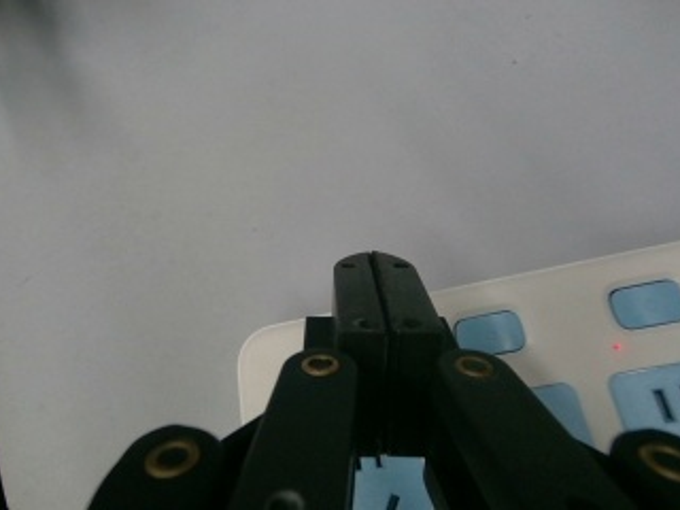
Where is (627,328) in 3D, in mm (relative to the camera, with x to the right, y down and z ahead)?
(75, 19, 123)

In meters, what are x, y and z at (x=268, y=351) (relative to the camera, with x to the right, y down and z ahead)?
(-0.022, 0.029, 0.139)

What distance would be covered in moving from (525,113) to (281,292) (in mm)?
117

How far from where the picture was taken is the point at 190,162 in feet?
0.68

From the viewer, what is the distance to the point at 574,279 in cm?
13.0

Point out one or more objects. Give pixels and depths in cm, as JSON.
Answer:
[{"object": "small blue button", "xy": [489, 330], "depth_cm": 12.9}]

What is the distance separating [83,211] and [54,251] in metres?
0.02

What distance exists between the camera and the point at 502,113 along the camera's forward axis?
184 millimetres

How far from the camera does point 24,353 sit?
189 mm

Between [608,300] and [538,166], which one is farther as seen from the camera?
[538,166]

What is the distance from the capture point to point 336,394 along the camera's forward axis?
2.46 inches

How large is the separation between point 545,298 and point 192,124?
0.17 m

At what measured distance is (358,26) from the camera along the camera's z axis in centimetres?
21.4

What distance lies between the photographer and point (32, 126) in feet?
0.77

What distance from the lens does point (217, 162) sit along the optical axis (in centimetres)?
20.3

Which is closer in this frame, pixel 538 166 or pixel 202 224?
pixel 538 166

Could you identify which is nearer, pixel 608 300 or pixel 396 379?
pixel 396 379

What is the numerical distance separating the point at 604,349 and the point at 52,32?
312mm
